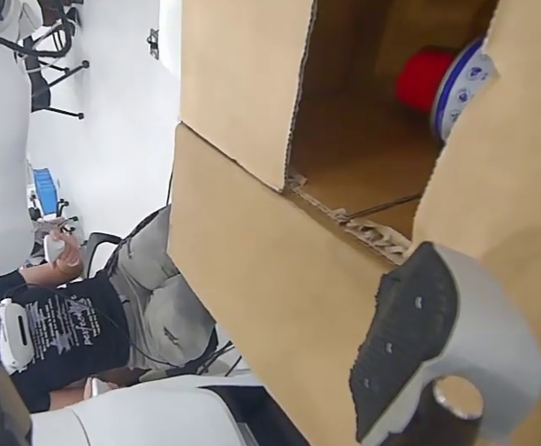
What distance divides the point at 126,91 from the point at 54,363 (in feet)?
5.927

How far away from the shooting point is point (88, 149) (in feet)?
9.792

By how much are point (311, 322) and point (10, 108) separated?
45.0cm

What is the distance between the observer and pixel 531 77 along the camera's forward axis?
11.7 cm

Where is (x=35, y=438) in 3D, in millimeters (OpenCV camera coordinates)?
(-246, 230, 381)

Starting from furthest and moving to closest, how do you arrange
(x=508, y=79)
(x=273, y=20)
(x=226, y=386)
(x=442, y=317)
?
(x=226, y=386) → (x=273, y=20) → (x=508, y=79) → (x=442, y=317)

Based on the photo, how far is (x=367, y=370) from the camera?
0.096m

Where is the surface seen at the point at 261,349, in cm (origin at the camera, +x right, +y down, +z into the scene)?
(-0.6, 7.7, 24.7)

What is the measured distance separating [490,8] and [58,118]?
381.4 centimetres

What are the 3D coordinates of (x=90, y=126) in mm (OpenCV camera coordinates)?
(-1350, -724, 2895)

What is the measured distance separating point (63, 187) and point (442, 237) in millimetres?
4288

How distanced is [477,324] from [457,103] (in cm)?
17.5

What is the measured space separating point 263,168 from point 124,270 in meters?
0.966

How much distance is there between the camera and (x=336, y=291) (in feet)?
0.622

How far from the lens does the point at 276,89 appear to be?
191 millimetres

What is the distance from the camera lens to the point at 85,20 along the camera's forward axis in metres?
2.625

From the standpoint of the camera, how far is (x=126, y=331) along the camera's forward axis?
3.322 ft

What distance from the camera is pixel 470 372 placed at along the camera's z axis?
80mm

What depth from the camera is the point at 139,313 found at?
104.1 cm

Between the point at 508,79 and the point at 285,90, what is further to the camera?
the point at 285,90

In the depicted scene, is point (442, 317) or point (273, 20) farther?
point (273, 20)

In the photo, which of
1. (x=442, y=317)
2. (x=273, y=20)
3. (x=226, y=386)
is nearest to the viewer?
(x=442, y=317)

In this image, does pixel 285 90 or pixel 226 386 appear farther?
pixel 226 386
